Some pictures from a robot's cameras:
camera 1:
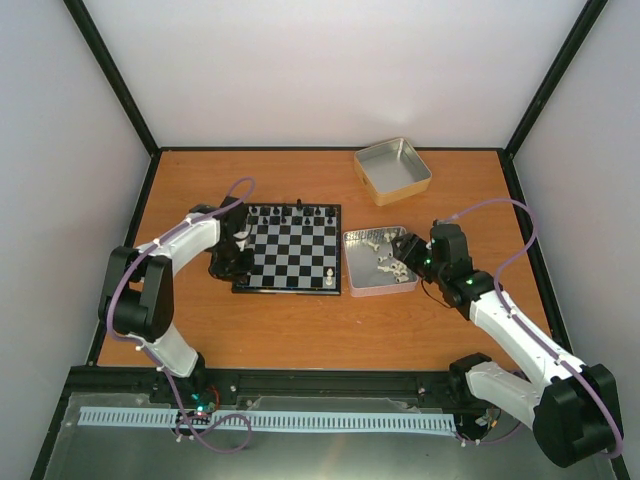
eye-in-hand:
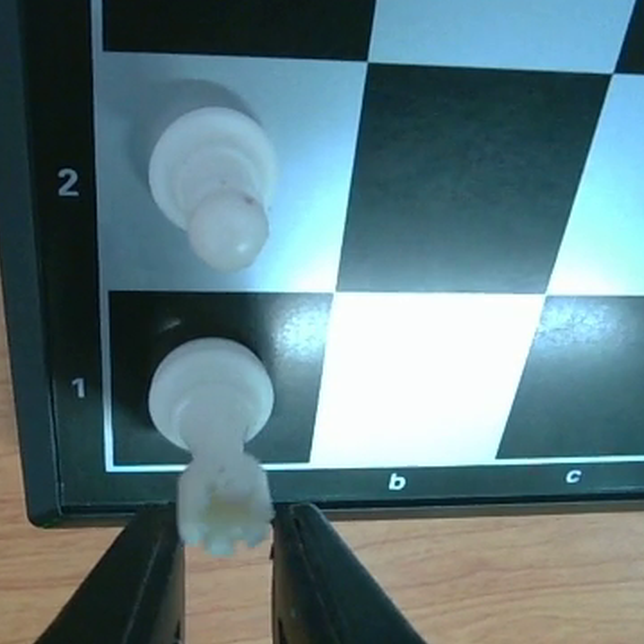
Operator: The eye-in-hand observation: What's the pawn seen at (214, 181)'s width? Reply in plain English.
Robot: I'd say 15 mm.
